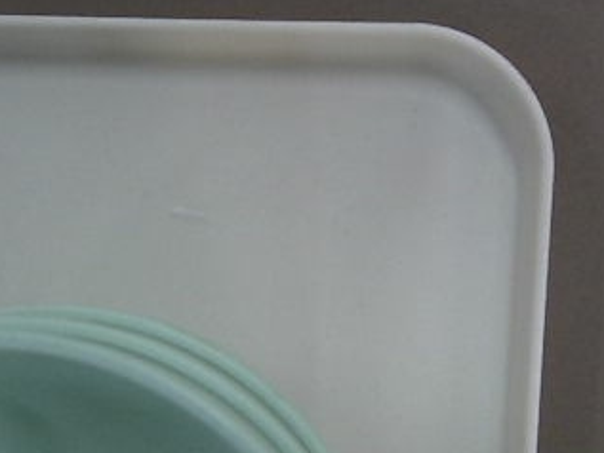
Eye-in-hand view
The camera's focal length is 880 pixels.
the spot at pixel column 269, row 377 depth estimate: 23.1 cm
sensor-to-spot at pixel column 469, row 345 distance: 22.6 cm
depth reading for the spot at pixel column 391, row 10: 22.4 cm
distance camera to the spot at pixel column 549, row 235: 22.4 cm
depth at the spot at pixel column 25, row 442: 20.0 cm
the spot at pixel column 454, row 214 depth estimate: 22.4 cm
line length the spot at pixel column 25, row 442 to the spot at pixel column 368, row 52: 12.5 cm
